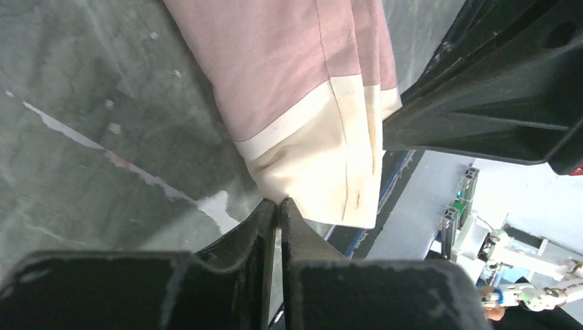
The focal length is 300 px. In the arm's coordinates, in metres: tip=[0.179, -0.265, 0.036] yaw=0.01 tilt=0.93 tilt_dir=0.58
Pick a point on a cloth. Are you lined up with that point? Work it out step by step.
Cloth: pixel (294, 56)
Going straight down, the gripper lands at: (244, 184)
Gap right in the image ≈ 0.008 m
Gap up in the image ≈ 0.068 m
Image right, in the arm's axes = (cos(yaw), sin(yaw)) = (cos(0.01), sin(0.01)) = (1.000, 0.010)
Image up, in the arm's axes = (-sin(yaw), cos(yaw)) = (-0.010, 1.000)
Move = gap right * image right + gap up * image up = 0.008 * (1.000, 0.010) + 0.068 * (-0.010, 1.000) = (0.007, 0.068) m
Target = tip + move = (0.179, -0.265) + (0.007, 0.068) = (0.186, -0.197) m
Length of the move = sqrt(0.007^2 + 0.068^2) = 0.068 m
Lined up (within 0.02 m)? 0.068 >= 0.02, so no
